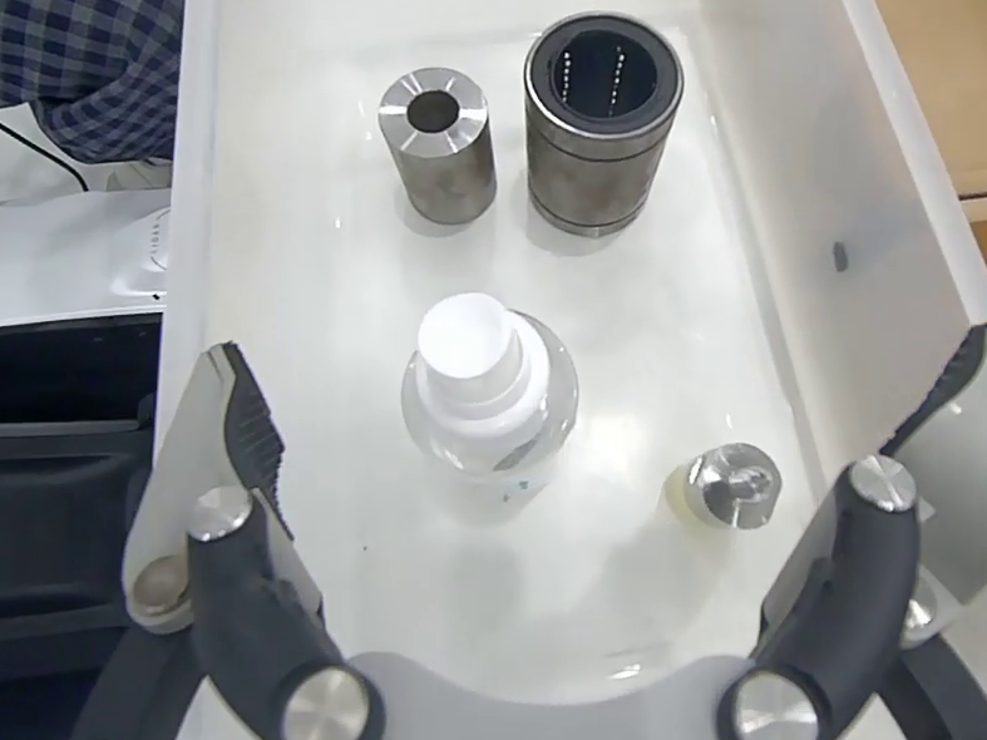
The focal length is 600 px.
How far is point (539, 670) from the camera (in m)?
0.199
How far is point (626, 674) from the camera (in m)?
0.199
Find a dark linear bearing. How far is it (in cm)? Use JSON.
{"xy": [607, 127], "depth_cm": 18.4}
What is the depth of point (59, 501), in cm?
47.2
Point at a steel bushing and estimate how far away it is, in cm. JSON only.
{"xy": [435, 147], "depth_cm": 20.3}
